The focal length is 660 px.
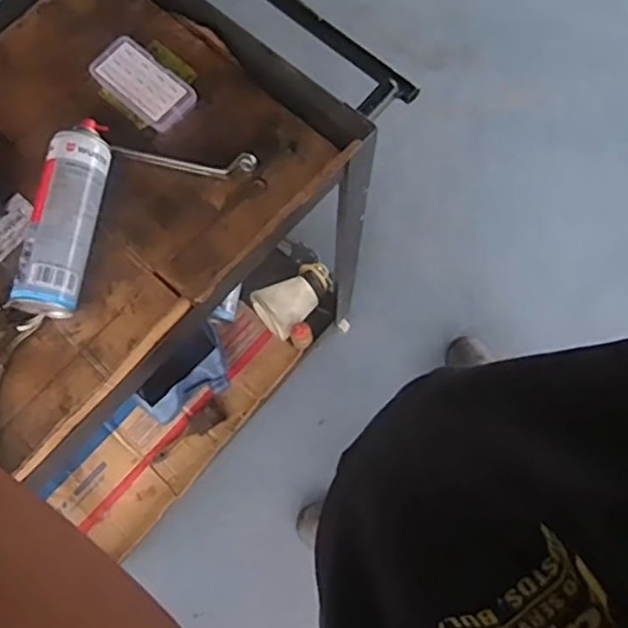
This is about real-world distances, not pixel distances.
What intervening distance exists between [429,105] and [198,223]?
3.379 ft

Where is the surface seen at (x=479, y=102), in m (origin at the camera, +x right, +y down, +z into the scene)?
(0.403, -0.515, 1.588)

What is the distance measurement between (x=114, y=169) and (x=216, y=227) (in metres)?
0.137

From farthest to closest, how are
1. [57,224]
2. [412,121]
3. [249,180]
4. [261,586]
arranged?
[412,121]
[261,586]
[249,180]
[57,224]

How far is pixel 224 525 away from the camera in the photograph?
4.605ft

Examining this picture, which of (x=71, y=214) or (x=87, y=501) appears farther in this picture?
(x=87, y=501)

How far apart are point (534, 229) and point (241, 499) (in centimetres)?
90.7

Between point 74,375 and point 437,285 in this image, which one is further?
point 437,285

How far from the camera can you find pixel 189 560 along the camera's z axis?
4.492 feet

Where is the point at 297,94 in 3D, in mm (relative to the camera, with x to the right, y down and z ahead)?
(-20, -261, 774)

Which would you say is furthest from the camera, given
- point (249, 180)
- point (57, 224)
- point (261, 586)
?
point (261, 586)

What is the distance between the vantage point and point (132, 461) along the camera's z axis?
143.0 cm

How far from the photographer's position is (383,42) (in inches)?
65.85

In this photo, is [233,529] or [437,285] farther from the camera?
[437,285]

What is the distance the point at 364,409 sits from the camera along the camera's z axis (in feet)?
5.108

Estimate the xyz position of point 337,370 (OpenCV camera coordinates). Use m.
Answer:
(0.055, 0.133, 1.560)

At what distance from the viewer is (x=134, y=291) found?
72.6 centimetres

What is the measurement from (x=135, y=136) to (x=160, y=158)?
50 millimetres

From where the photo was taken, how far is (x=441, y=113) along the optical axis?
5.229ft

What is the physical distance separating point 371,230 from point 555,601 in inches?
55.06

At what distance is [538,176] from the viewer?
59.84 inches

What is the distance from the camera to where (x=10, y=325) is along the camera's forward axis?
0.711 metres

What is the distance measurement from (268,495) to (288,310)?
413 millimetres
